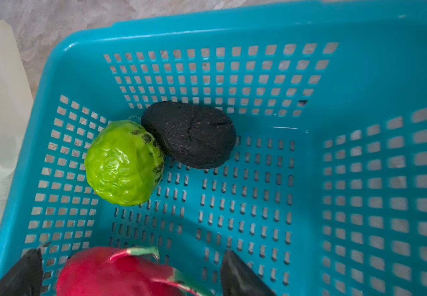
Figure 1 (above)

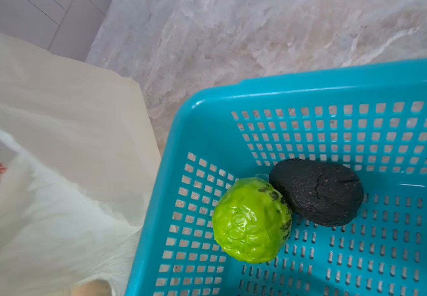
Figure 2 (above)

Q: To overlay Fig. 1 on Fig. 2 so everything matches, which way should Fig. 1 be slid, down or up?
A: down
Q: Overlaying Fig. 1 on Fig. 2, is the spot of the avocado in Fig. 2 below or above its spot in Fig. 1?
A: below
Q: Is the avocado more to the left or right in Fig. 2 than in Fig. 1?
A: right
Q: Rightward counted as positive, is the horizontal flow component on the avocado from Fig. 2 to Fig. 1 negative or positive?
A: negative
